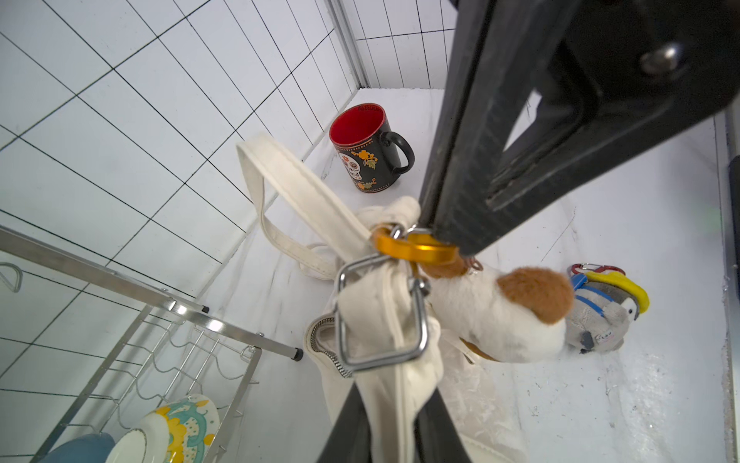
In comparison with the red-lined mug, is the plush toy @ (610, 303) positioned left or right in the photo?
Right
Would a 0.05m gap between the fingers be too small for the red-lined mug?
Yes
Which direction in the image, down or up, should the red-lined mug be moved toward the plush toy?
Down
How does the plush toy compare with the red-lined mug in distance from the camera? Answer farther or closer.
Closer
